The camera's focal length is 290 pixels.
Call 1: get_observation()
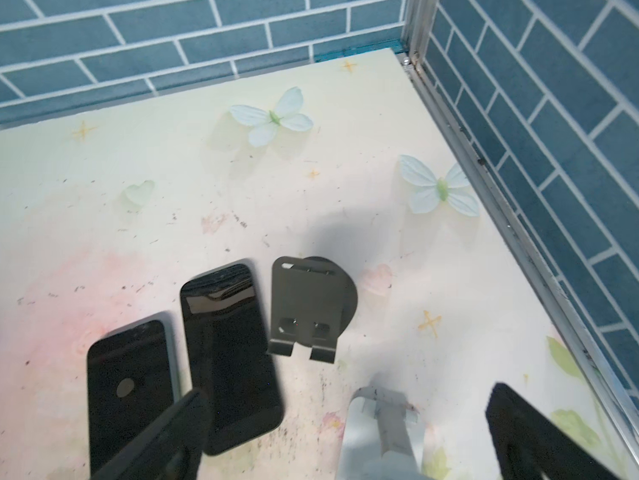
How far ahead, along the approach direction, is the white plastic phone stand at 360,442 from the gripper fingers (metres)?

~0.083 metres

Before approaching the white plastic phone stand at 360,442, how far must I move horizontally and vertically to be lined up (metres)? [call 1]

right: 0.016 metres, then down: 0.169 metres

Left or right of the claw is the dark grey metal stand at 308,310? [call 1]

left

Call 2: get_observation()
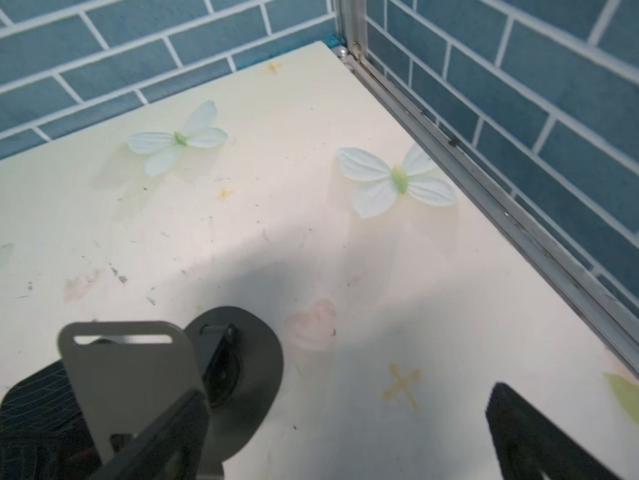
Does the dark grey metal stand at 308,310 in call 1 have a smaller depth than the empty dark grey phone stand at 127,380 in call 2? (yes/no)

no

